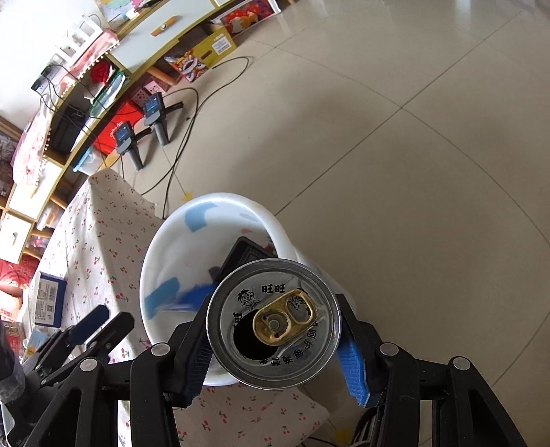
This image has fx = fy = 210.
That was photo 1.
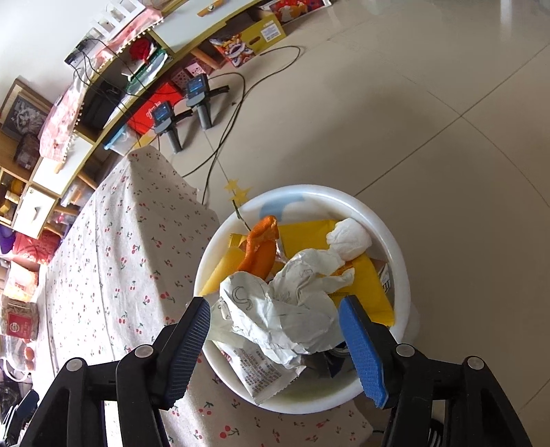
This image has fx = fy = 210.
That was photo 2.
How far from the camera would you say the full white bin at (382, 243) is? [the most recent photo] Approximately 179 mm.
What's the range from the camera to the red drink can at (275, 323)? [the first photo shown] The red drink can at (275, 323) sits about 86 mm away.
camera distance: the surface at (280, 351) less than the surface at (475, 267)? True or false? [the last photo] true
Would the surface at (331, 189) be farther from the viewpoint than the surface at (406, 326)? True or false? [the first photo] true
